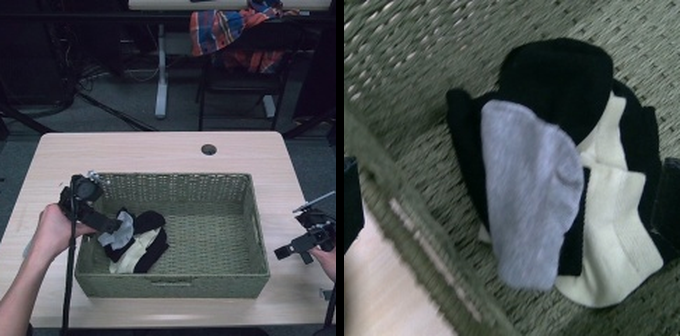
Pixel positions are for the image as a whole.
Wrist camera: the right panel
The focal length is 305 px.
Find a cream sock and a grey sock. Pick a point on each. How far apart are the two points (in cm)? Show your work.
Cream sock: pixel (612, 237), depth ≈ 19.1 cm
Grey sock: pixel (531, 203), depth ≈ 13.7 cm
Difference in the image plane ≈ 6.5 cm
Depth difference = 19.1 − 13.7 = 5.4 cm
Total distance = √(difference in the image plane² + depth difference²) = √(6.5² + 5.4²) = 8.5 cm
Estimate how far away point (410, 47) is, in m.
0.205
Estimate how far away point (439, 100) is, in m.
0.234
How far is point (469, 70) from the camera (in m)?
0.239
